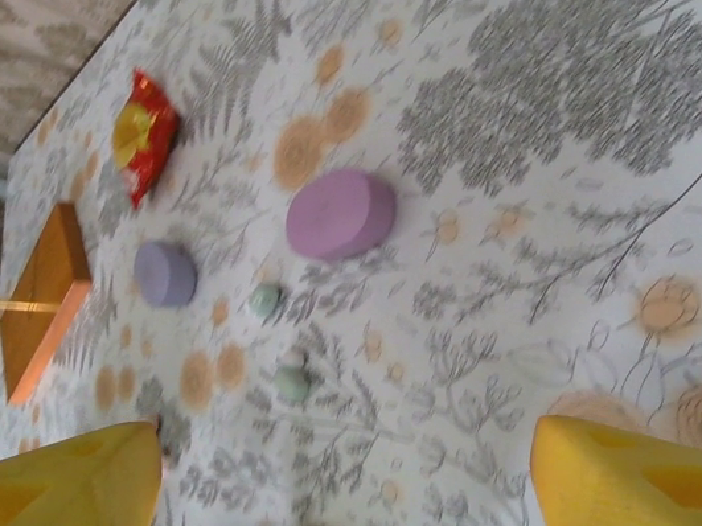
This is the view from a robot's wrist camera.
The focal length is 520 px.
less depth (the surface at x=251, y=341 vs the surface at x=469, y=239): The surface at x=469, y=239
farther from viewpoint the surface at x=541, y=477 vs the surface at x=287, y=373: The surface at x=287, y=373
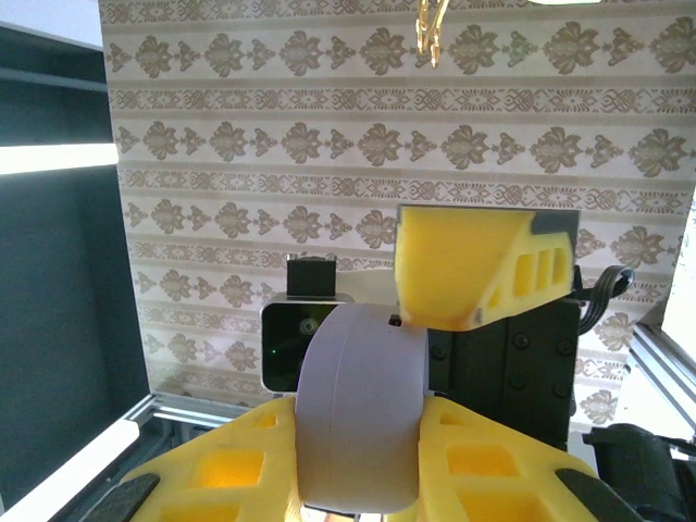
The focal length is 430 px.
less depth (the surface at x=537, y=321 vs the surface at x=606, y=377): The surface at x=537, y=321
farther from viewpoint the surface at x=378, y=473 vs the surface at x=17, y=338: The surface at x=17, y=338
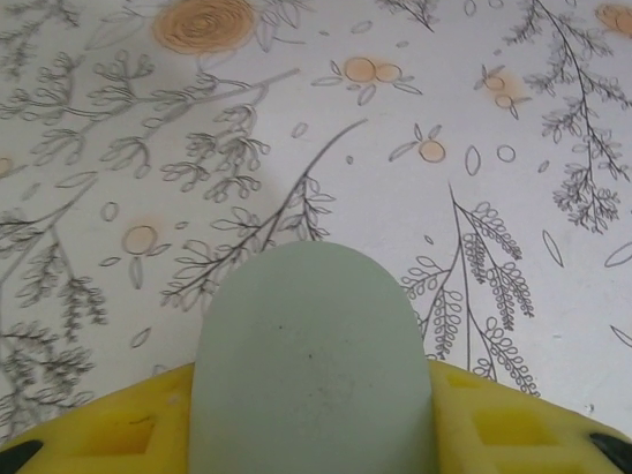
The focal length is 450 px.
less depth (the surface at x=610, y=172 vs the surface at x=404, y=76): The surface at x=610, y=172
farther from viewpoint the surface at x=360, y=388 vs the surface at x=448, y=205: The surface at x=448, y=205
